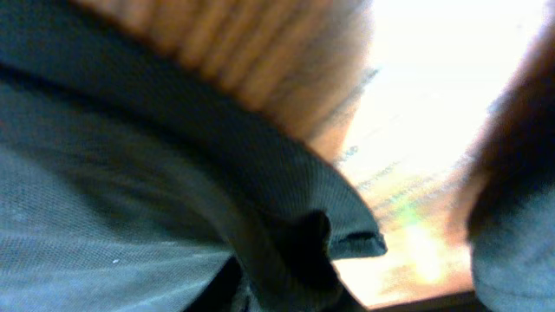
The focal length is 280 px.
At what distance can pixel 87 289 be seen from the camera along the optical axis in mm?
105

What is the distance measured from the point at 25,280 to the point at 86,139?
0.08 meters

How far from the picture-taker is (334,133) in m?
0.05

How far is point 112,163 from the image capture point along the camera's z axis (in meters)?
0.06

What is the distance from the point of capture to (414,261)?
0.393 ft

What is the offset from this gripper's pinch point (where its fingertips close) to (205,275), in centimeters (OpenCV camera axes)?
(-2.6, 1.0, 0.9)

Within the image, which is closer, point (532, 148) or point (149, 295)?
point (532, 148)

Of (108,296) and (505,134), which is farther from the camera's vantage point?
(108,296)

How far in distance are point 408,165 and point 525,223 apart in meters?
0.03

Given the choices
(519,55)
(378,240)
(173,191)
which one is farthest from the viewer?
(378,240)

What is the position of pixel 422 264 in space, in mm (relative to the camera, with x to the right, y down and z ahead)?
(66, 49, 125)

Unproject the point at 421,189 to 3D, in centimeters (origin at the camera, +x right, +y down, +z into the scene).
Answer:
(3.8, 0.9, 7.2)

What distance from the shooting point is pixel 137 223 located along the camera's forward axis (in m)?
0.07

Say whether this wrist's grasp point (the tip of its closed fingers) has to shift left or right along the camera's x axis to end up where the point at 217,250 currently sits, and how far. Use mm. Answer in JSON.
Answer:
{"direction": "left", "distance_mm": 18}

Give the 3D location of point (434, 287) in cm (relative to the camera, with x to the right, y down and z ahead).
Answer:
(9.2, 7.7, 16.1)

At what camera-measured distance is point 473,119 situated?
0.05 metres

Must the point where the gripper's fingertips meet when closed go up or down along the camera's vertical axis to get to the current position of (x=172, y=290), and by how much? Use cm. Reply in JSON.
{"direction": "down", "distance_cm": 2.1}

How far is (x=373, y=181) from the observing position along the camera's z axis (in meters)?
0.07

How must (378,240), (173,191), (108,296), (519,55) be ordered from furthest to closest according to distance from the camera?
(108,296)
(378,240)
(173,191)
(519,55)

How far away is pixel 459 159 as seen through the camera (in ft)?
0.20

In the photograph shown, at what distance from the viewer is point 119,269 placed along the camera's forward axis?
0.306 ft

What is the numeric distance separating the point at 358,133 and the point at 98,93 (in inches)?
1.81

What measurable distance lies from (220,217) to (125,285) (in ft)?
0.23

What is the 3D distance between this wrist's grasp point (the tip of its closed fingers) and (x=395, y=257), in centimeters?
5.4

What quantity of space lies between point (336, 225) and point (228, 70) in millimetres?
56

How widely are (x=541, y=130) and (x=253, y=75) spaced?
0.06m

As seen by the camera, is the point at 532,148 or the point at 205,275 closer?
the point at 532,148
